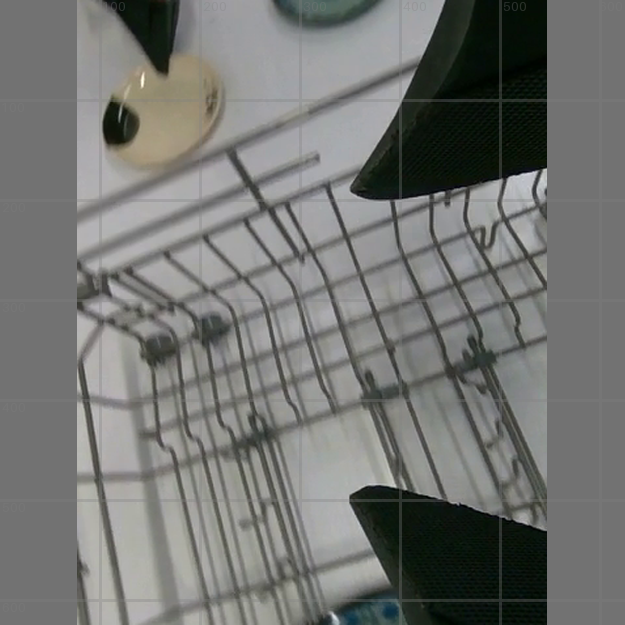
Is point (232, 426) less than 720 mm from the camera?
yes

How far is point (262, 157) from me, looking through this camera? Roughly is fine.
553 mm

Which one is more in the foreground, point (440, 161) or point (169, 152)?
point (440, 161)

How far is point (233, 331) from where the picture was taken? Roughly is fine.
490 mm

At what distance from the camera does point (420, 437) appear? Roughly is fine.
417 mm

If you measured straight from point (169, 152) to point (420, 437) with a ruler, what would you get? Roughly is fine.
415 mm

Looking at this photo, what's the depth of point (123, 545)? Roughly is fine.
446 mm

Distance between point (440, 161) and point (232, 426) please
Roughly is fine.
383 mm

